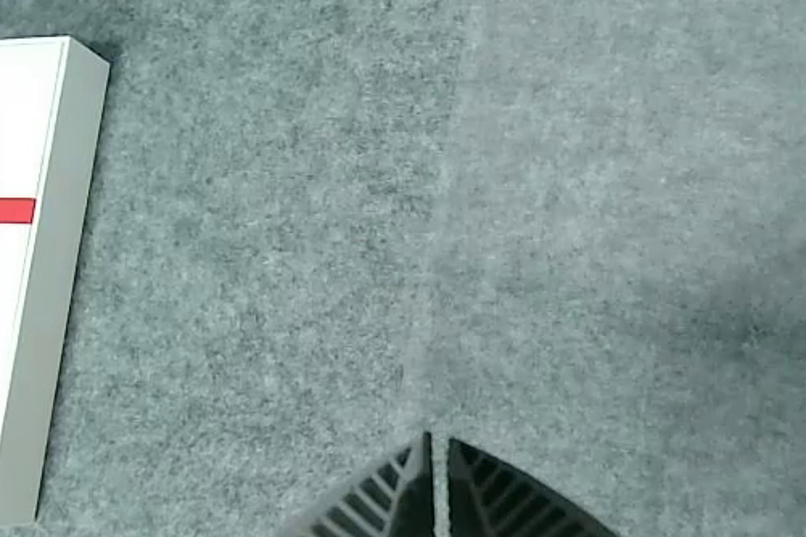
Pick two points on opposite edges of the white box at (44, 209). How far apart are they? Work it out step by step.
Actual size ≈ 16.4 cm
Endpoints: (44, 37), (44, 465)
Apparent size = 465 - 37 = 428 px
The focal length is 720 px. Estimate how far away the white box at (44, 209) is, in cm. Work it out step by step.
Distance = focal length * actual size / apparent size = 720 * 16.4 / 428 = 27.6 cm
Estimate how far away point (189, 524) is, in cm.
26.1
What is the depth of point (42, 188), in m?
0.270
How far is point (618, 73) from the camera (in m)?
0.243
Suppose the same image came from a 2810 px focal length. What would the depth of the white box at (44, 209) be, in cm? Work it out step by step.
Distance = focal length * actual size / apparent size = 2810 * 16.4 / 428 = 107.7 cm
